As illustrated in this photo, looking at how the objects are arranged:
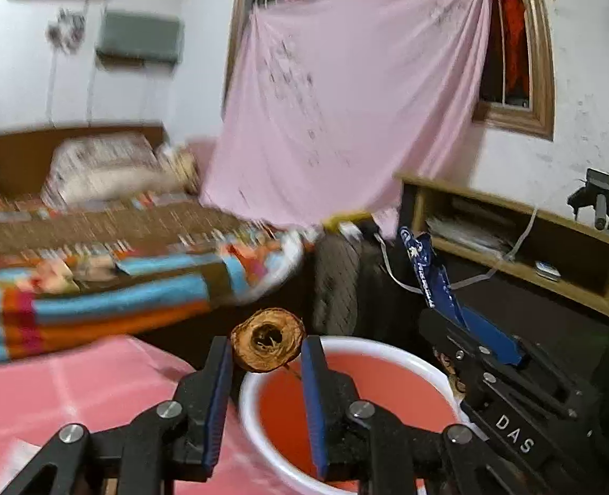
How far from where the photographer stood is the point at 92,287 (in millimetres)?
567

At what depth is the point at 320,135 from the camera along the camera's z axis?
136.5 centimetres

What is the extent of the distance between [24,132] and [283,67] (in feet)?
6.030

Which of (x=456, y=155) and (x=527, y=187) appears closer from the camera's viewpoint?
(x=527, y=187)

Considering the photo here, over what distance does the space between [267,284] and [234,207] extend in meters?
0.937

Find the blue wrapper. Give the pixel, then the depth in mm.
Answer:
[423,269], 206 mm

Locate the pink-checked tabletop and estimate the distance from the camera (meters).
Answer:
(5, 396), 0.172 meters

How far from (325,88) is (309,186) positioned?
1.492 feet

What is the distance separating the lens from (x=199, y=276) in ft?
2.394

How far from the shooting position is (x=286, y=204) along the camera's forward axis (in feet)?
4.996

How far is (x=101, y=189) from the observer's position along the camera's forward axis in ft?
5.326

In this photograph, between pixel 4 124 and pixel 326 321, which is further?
pixel 4 124

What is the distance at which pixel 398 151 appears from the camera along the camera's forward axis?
1.113 metres

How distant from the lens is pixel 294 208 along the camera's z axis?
1.492 m

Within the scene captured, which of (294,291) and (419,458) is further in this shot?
(294,291)

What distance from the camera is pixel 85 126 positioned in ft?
6.171

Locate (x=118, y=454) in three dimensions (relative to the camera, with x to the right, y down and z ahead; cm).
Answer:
(-4.3, 4.9, 5.6)

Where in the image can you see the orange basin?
[374,396]

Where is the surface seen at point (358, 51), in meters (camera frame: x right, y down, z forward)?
(0.250, -0.816, 1.173)

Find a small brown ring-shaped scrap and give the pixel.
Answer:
[267,339]

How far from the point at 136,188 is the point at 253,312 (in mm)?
1430
